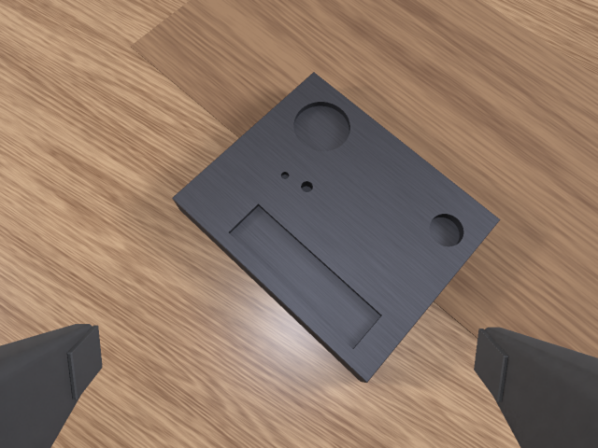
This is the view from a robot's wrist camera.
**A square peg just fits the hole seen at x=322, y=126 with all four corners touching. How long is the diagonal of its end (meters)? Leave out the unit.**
0.043

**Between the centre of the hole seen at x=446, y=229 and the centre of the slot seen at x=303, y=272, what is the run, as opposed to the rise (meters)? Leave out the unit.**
0.105

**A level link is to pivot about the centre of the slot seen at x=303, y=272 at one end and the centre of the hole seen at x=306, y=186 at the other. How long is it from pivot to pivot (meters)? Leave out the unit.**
0.063

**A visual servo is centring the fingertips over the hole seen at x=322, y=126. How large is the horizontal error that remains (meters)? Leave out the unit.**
0.169

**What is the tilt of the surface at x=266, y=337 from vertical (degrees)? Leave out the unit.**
90

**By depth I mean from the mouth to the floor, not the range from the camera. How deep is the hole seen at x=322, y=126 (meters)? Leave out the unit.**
0.006

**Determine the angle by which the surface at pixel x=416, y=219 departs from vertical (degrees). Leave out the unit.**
90

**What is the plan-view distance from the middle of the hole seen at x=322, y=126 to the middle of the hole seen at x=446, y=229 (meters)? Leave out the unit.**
0.118

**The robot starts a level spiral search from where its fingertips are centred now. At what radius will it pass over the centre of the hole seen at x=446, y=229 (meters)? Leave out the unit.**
0.141

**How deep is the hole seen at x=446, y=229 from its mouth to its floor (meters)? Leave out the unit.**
0.008

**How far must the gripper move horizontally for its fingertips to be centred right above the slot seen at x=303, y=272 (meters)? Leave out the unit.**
0.056

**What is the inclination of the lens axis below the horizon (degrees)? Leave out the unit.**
71

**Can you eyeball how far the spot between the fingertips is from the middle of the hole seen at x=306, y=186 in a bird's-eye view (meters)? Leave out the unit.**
0.118

